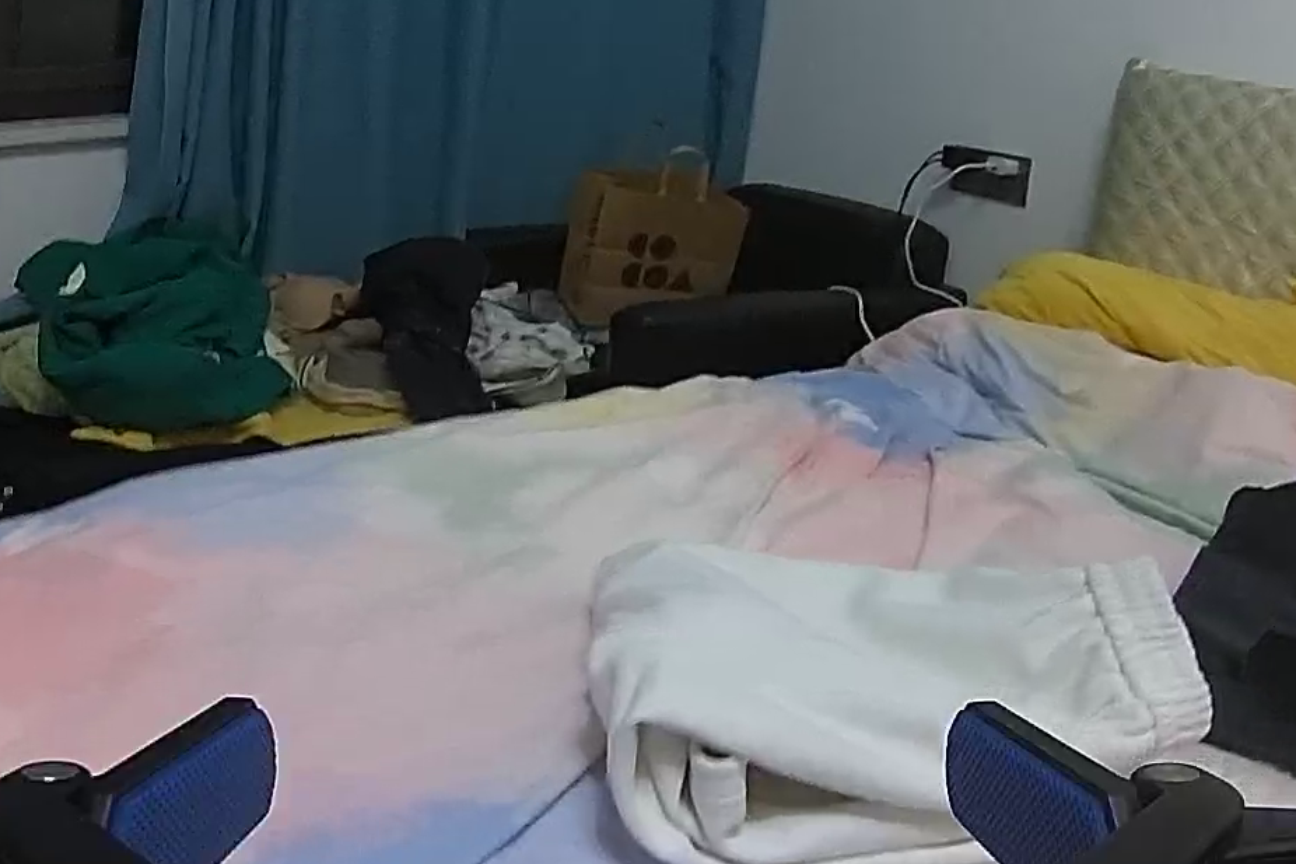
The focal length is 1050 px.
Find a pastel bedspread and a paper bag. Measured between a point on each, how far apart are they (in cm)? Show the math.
Pastel bedspread: at (396, 593), depth ≈ 67.7 cm
Paper bag: at (645, 231), depth ≈ 192.9 cm
Offset across the image ≈ 55.1 cm
Depth offset = 192.9 - 67.7 = 125.2 cm
Total distance = sqrt(offset across the image^2 + depth offset^2) = sqrt(55.1^2 + 125.2^2) = 136.8 cm
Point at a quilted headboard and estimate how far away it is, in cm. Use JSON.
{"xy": [1244, 188], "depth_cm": 140.5}
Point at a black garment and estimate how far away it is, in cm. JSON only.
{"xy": [420, 289], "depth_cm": 162.1}
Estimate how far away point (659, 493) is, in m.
0.86
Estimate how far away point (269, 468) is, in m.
0.80
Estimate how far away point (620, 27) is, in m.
2.03
